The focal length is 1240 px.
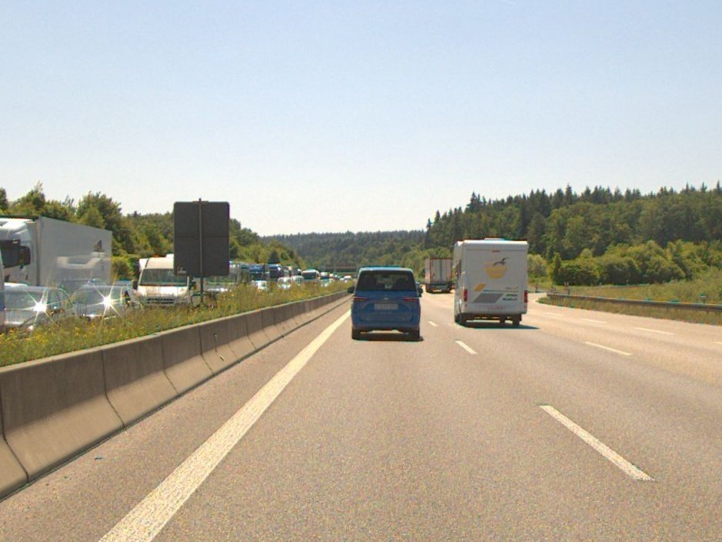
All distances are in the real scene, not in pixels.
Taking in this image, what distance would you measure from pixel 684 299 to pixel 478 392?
44.5m

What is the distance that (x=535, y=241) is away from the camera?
43.3 m

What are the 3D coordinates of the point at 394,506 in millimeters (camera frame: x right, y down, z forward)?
(219, 1491, 8233)

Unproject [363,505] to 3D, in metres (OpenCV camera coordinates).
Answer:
(0.02, 1.48, 8.24)

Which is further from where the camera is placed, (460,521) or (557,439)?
(557,439)

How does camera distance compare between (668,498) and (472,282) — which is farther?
(472,282)

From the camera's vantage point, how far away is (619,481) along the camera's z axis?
9380 mm

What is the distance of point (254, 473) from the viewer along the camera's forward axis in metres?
9.61

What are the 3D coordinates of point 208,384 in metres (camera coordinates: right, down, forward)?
(-2.15, 1.53, 17.66)

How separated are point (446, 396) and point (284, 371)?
478 centimetres

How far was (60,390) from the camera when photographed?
10.9 meters

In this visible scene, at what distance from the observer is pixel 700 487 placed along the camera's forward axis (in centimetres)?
901

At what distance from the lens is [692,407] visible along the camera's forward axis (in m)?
15.0

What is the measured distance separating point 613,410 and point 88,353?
6136mm

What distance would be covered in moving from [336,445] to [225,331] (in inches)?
456

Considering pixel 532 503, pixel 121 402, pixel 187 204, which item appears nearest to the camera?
pixel 532 503

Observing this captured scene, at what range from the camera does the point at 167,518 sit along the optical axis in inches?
309

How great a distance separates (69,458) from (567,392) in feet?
27.4

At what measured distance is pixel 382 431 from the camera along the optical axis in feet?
40.8

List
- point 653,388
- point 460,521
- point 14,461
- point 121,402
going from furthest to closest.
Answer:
1. point 653,388
2. point 121,402
3. point 14,461
4. point 460,521

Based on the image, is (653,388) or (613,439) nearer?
(613,439)

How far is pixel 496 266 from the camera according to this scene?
42973mm

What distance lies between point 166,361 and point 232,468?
643 cm
